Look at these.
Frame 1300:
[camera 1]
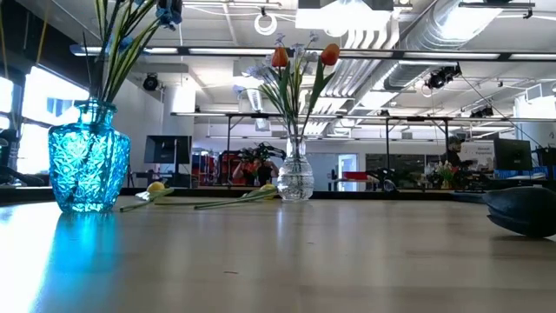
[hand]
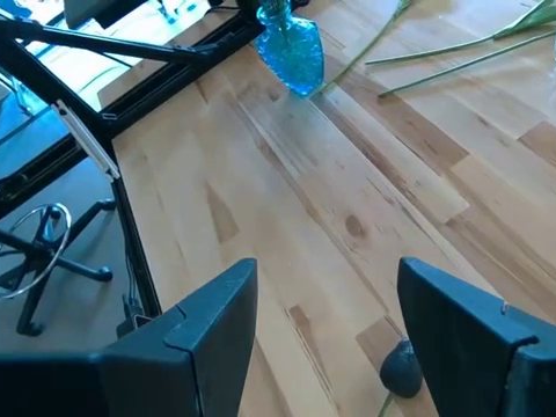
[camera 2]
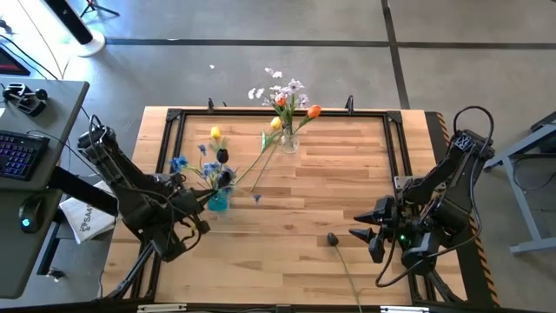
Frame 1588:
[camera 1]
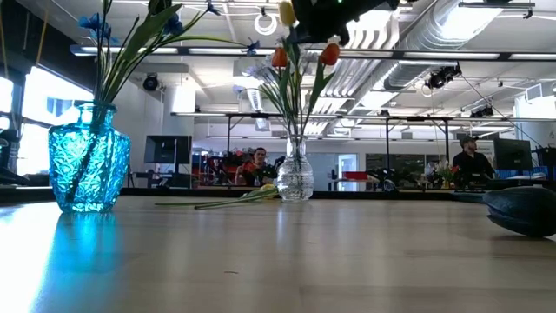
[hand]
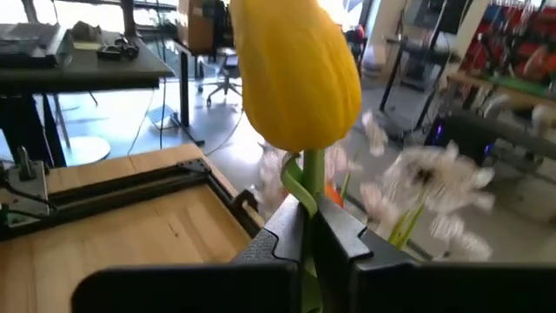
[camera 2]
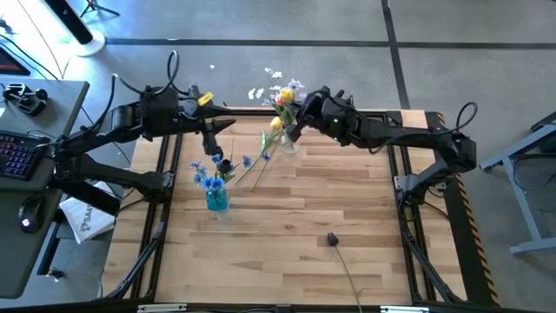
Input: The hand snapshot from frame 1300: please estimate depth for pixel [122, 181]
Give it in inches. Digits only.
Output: 25.1
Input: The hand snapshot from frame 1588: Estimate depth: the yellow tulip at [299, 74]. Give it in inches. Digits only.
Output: 3.3
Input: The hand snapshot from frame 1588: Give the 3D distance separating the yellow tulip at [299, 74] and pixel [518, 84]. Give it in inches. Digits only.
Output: 123.4
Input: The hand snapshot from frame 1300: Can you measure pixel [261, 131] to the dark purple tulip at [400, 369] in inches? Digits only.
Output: 14.9
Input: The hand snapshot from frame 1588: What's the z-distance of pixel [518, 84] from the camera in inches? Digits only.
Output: 94.7
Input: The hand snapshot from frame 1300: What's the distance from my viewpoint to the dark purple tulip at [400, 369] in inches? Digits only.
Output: 12.2
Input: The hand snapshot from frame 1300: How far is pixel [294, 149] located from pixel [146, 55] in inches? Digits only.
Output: 12.7
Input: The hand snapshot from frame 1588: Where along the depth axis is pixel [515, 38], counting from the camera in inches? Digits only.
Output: 105.5
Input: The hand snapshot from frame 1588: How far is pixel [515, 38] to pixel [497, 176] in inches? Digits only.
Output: 52.4
